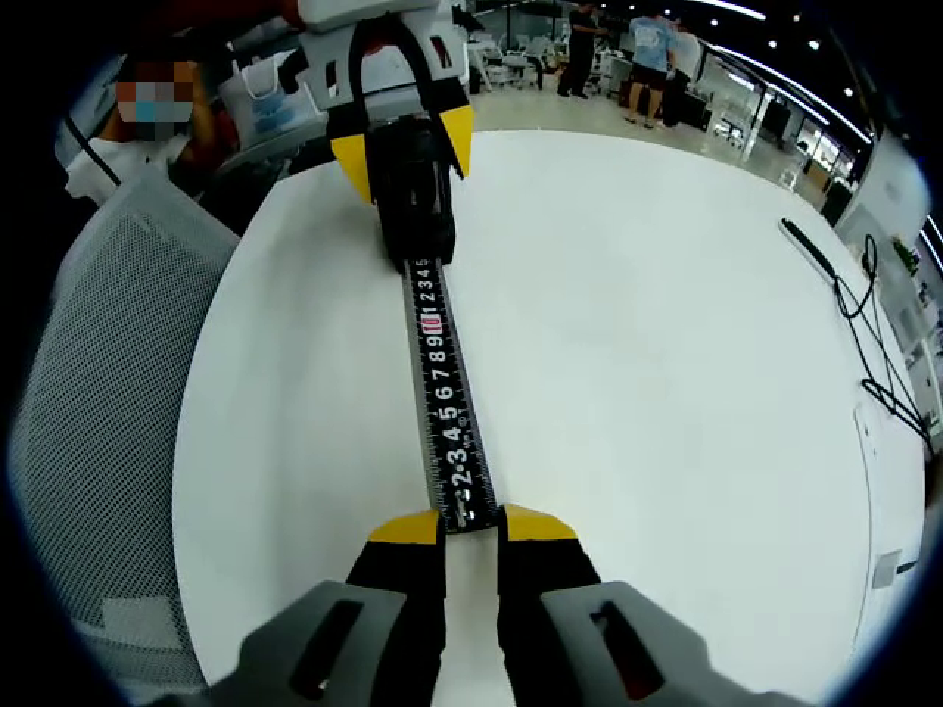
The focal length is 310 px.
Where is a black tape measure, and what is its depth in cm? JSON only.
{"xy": [457, 464], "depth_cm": 12.4}
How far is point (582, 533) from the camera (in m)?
0.12
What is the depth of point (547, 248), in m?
0.20
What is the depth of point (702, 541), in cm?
11.0
